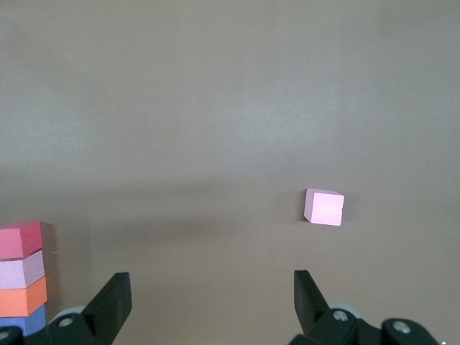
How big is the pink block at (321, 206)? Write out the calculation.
Physical size ≈ 7.0 cm
Edge pixels: (305, 205), (341, 209)
Size in the image = √((341 − 305)² + (209 − 205)²) = 36 px
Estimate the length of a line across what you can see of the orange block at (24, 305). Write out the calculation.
Physical size ≈ 5.8 cm
Edge pixels: (20, 289), (28, 316)
Size in the image = √((28 − 20)² + (316 − 289)²) = 28 px
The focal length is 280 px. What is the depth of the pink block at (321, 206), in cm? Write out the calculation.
Depth = focal length × physical size ÷ size in the image = 280 × 7.0 ÷ 36 = 54.4 cm
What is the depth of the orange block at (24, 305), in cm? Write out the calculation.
Depth = focal length × physical size ÷ size in the image = 280 × 5.8 ÷ 28 = 58.0 cm
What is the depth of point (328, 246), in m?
0.614
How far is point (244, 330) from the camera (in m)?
0.633
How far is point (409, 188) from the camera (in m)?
0.600
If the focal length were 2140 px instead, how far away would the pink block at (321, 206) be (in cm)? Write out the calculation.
Depth = focal length × physical size ÷ size in the image = 2140 × 7.0 ÷ 36 = 416.1 cm
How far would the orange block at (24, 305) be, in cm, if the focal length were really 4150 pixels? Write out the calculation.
Depth = focal length × physical size ÷ size in the image = 4150 × 5.8 ÷ 28 = 859.6 cm
